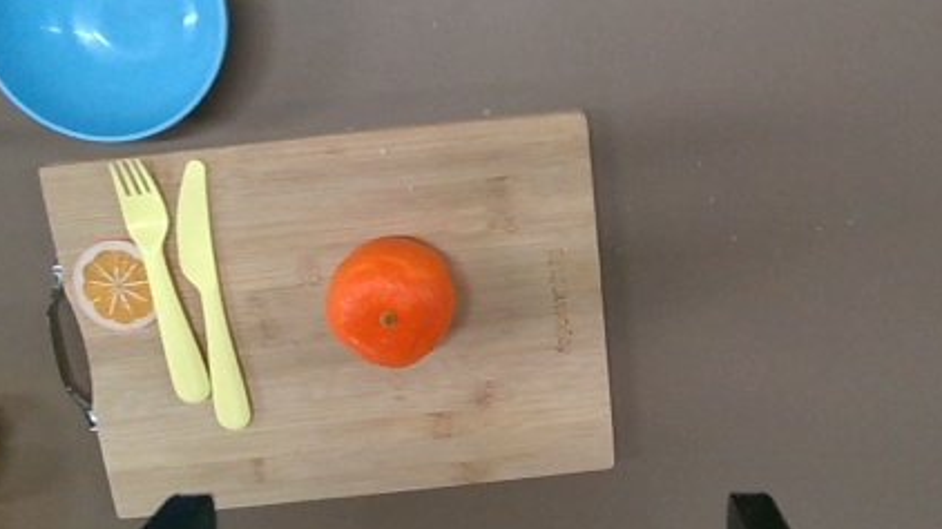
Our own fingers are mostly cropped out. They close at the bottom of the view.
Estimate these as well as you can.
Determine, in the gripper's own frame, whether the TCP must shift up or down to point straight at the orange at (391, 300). Down
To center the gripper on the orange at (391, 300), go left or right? Left
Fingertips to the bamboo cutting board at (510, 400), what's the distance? Roughly 392 millimetres
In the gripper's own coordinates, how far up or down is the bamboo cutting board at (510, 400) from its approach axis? 107 millimetres down
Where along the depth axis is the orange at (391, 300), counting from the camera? Roughly 473 millimetres
